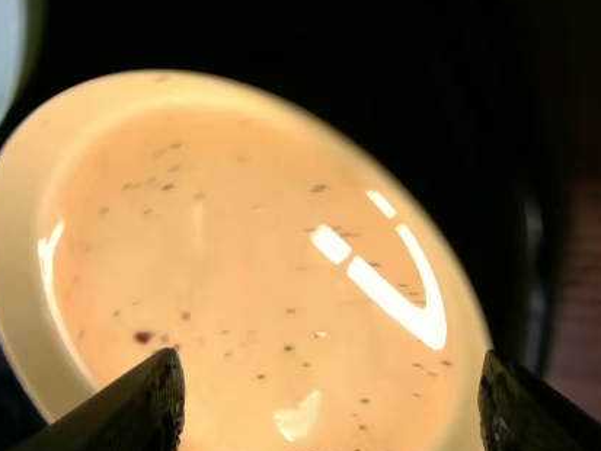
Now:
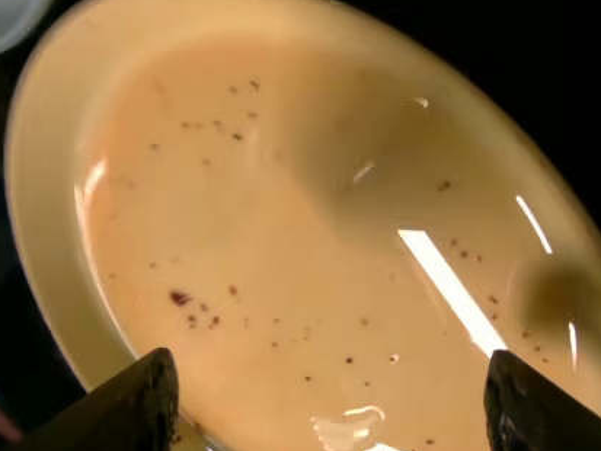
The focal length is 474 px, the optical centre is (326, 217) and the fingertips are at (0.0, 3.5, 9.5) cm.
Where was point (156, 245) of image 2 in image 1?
[116, 294]
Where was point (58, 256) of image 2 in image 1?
[32, 327]
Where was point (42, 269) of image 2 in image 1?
[18, 341]
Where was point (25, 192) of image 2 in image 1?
out of view
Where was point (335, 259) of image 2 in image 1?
[259, 269]
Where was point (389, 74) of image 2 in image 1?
[260, 118]
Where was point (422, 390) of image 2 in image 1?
[349, 361]
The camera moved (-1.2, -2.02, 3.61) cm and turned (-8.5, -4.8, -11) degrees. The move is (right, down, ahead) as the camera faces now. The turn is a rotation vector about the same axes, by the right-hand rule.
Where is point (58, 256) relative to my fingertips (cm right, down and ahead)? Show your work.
In image 1: (32, 327)
Lens distortion: small
With the camera's turn undone = (32, 327) rotated by (8.5, 4.8, 11) degrees = (80, 201)
Disparity in y = 201 - 256 = -55 px
Pixels from centre = 201 - 217 = -16 px
Depth = (focal length * move down - pixels from centre * move ahead) / disparity = (474 * (-2.02) - (-16) * 3.61) / (-55) = (-957.48 - (-57.76)) / (-55) = -899.72 / (-55) = 16.4 cm
Right of the camera = (x - centre x) * depth / focal length = (58 - 326) * 16.4 / 474 = -9.3 cm
Down from the camera = (y - centre y) * depth / focal length = (256 - 217) * 16.4 / 474 = 1.3 cm
Offset = (right, down, depth) - fingertips = (-9.3, 1.3, 16.4) - (0.0, 3.5, 9.5) = (-9.3, -2.2, 6.9) cm
Is that point where the fingertips would close? no
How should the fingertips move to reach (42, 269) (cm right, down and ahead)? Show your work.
In image 1: (18, 341)
Lens distortion: small
With the camera's turn undone = (18, 341) rotated by (8.5, 4.8, 11) degrees = (66, 212)
Disparity in y = 212 - 269 = -57 px
Pixels from centre = 212 - 217 = -5 px
Depth = (focal length * move down - pixels from centre * move ahead) / disparity = (474 * (-2.02) - (-5) * 3.61) / (-57) = (-957.48 - (-18.05)) / (-57) = -939.43 / (-57) = 16.5 cm
Right of the camera = (x - centre x) * depth / focal length = (42 - 326) * 16.5 / 474 = -9.9 cm
Down from the camera = (y - centre y) * depth / focal length = (269 - 217) * 16.5 / 474 = 1.8 cm
Offset = (right, down, depth) - fingertips = (-9.9, 1.8, 16.5) - (0.0, 3.5, 9.5) = (-9.9, -1.7, 7.0) cm
Is that point where the fingertips would close? no
